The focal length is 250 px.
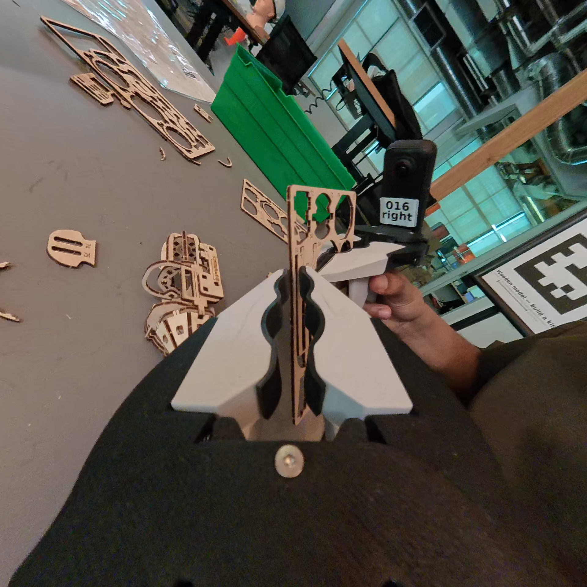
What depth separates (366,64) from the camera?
4.502ft

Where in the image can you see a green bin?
(279, 127)

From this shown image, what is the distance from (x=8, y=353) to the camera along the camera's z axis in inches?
4.33

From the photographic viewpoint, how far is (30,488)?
0.096 meters

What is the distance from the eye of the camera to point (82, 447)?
11.2 cm

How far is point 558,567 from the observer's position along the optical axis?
148 millimetres

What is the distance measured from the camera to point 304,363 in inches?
6.51

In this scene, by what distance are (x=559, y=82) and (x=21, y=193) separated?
4.472 metres

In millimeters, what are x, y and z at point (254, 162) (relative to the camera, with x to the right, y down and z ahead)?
(-73, -245, 460)

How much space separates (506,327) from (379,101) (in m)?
1.755

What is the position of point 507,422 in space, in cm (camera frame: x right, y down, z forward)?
(18.9, 11.4, 21.7)

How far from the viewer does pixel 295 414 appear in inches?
6.32

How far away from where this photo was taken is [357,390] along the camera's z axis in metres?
0.068

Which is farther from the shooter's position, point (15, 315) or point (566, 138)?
point (566, 138)

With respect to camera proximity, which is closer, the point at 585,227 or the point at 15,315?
the point at 15,315

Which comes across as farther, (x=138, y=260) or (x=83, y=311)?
(x=138, y=260)

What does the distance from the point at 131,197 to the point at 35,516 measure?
0.671 ft

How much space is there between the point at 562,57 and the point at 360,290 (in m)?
4.388
